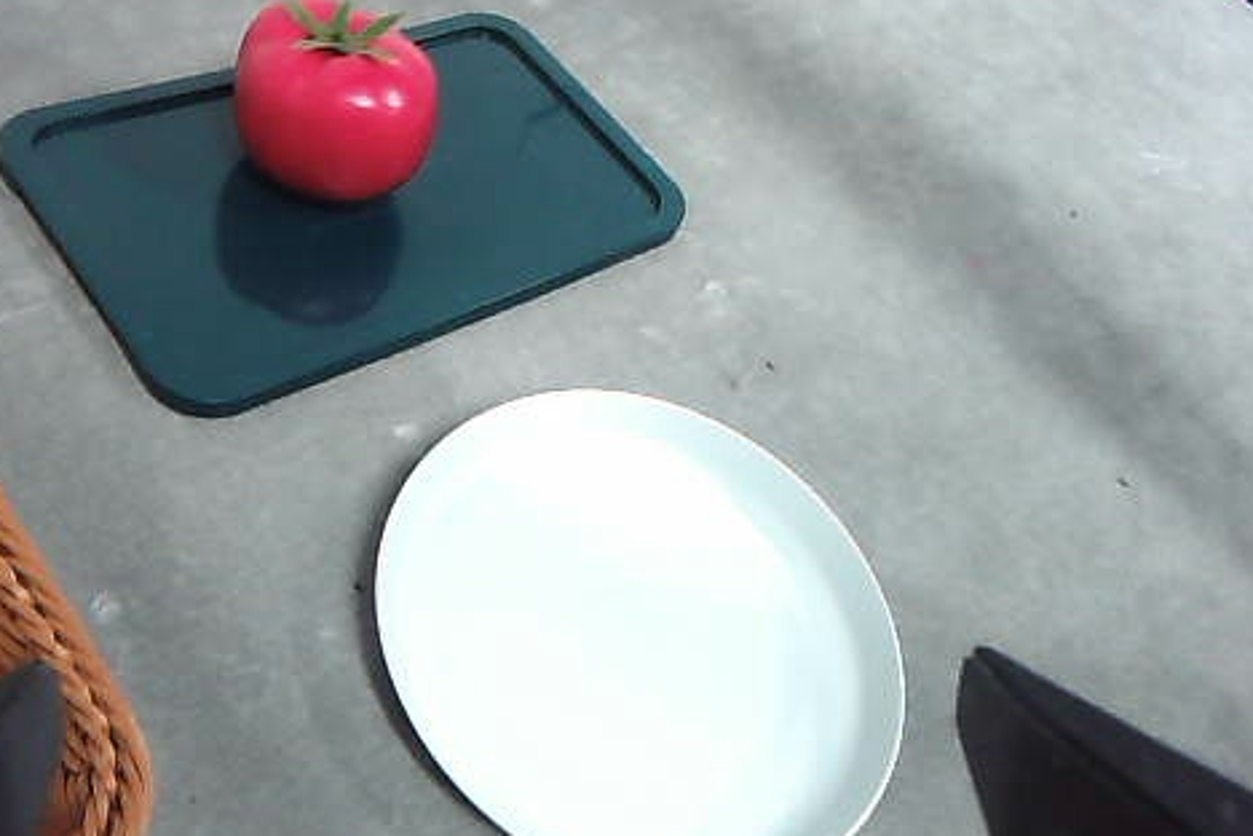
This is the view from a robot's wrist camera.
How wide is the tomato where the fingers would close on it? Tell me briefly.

That'd be about 0.081 m.

